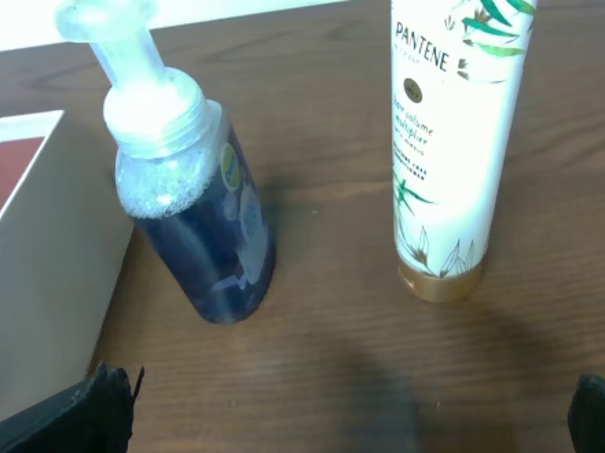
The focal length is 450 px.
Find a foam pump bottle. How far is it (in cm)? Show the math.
Position in the image: (183, 179)
Edges: (116, 174), (234, 132)
Size in pixels = √((234 − 116)² + (174 − 132)²) = 125 px
Actual size ≈ 5.6 cm
Distance = focal length × actual size ÷ size in pixels = 450 × 5.6 ÷ 125 = 20.2 cm
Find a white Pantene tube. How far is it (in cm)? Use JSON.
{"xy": [458, 43], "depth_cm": 13.9}
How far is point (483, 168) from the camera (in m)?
0.179
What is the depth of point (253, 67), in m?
0.452
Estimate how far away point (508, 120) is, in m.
0.167
